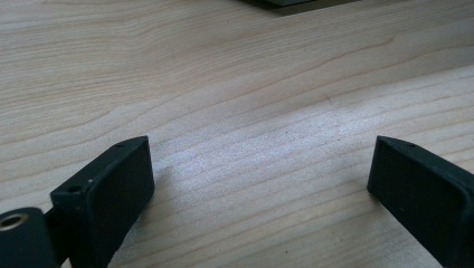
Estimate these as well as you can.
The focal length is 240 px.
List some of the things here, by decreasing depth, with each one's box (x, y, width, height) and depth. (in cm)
- black object: [368, 136, 106, 132], 6.9 cm
- black object: [0, 136, 154, 132], 6.6 cm

